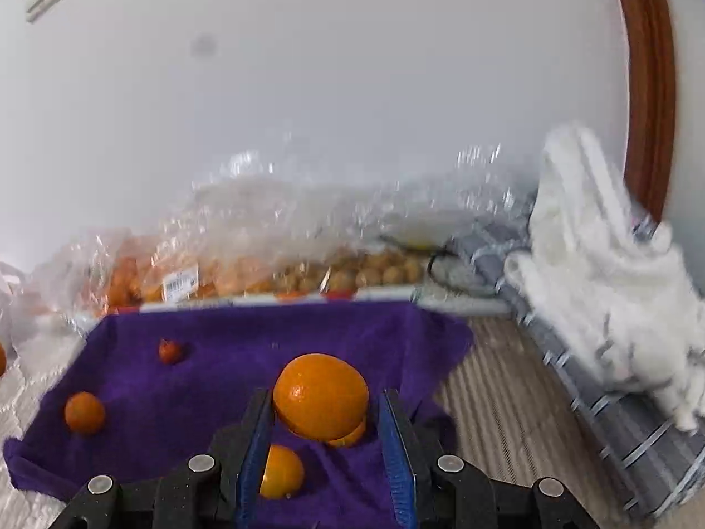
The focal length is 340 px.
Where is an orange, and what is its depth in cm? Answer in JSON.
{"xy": [320, 395], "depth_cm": 10.8}
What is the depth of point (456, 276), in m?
0.32
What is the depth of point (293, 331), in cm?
29.9
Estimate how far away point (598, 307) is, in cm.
18.2
